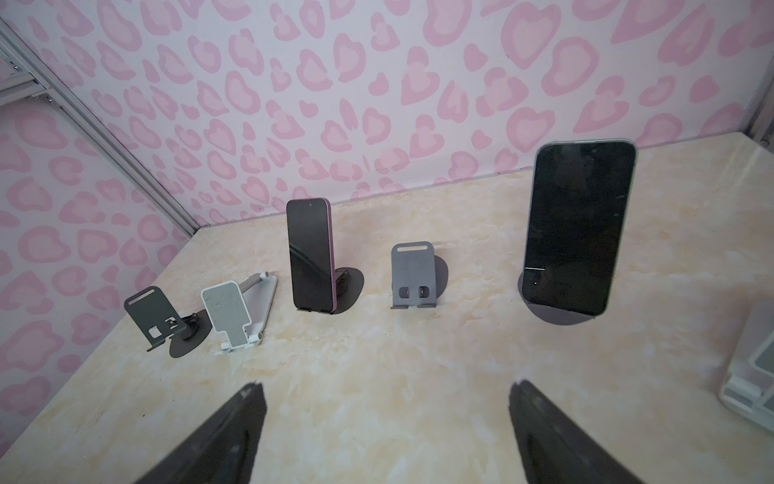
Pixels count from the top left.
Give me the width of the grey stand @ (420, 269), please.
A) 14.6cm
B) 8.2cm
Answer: B
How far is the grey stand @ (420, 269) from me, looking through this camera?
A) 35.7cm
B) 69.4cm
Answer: A
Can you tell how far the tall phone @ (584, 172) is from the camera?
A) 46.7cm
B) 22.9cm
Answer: B
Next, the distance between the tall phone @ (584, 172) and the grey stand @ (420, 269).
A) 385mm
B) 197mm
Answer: B
